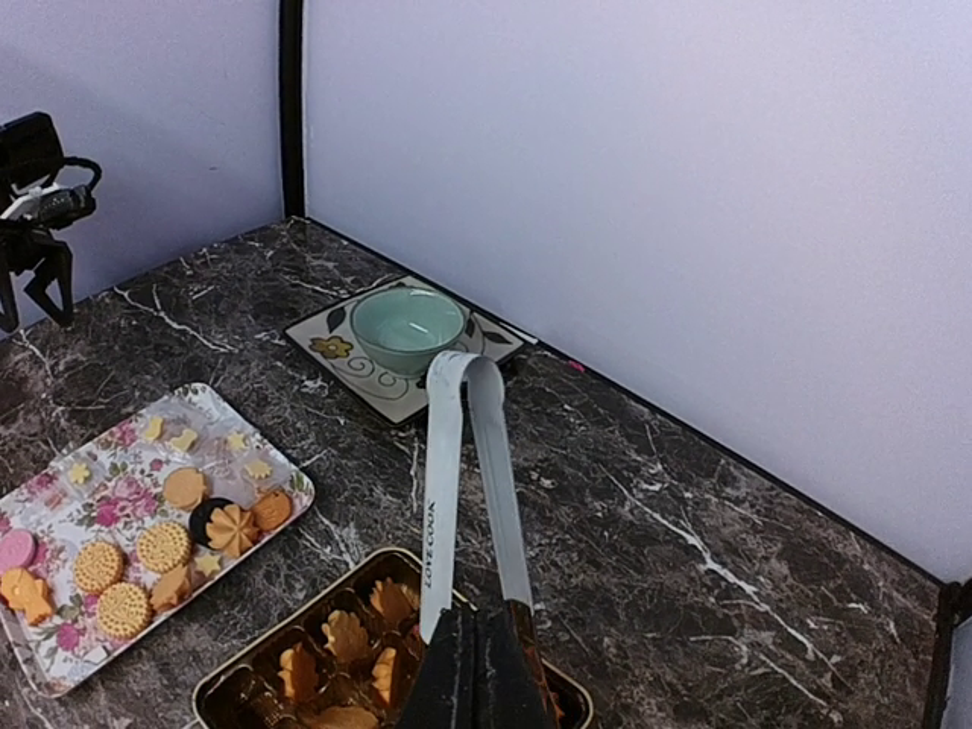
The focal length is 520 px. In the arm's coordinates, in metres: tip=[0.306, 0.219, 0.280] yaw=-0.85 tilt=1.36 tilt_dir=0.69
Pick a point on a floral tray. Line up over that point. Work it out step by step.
Floral tray: pixel (116, 504)
Spot straight below the gripper: below the picture
Offset right in the picture ≈ -0.287 m
Offset up in the picture ≈ 0.180 m
Picture right, in the arm's axes = (cos(yaw), sin(yaw)) = (cos(-0.85), sin(-0.85)) = (0.660, -0.751)
Picture up, in the arm's axes = (-sin(yaw), cos(yaw)) = (0.751, 0.660)
Move = offset right * picture right + offset up * picture up = -0.287 * (0.660, -0.751) + 0.180 * (0.751, 0.660) = (-0.054, 0.334) m
Goal = tip + move = (0.306, 0.219) + (-0.054, 0.334) = (0.252, 0.553) m
Distance to move = sqrt((-0.054)^2 + 0.334^2) = 0.338 m
Lined up already (within 0.02 m)? 0.338 >= 0.02, so no
